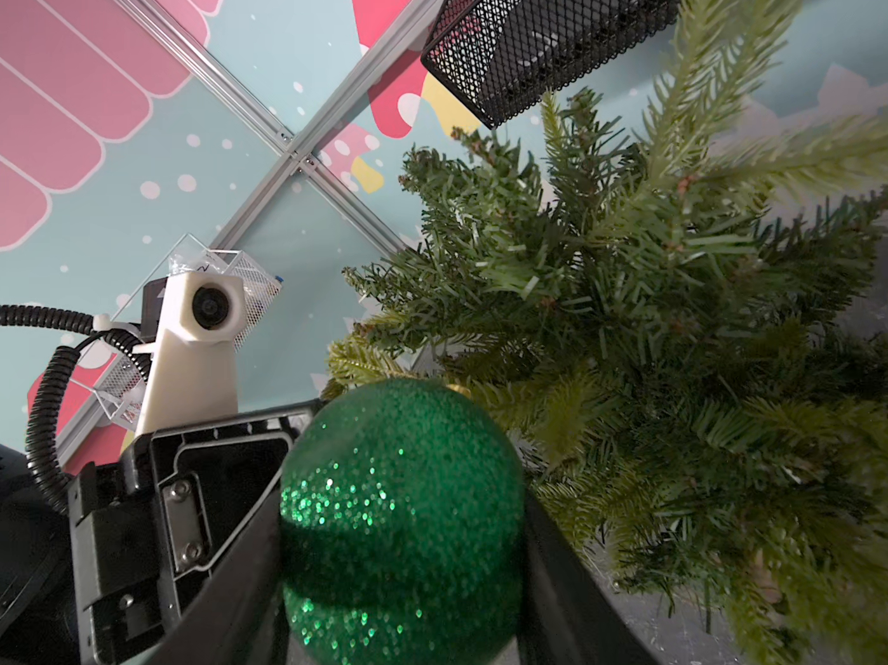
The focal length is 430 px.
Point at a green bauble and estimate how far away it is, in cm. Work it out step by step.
Position in the image: (404, 492)
Edges: (282, 526), (522, 526)
Size in the image = 522 - 282 = 240 px
Actual size: about 4.6 cm
Distance from the camera = focal length * actual size / size in the image = 430 * 4.6 / 240 = 8.2 cm
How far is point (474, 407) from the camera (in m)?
0.094
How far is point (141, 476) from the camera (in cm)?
15.9
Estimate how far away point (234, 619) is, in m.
0.058
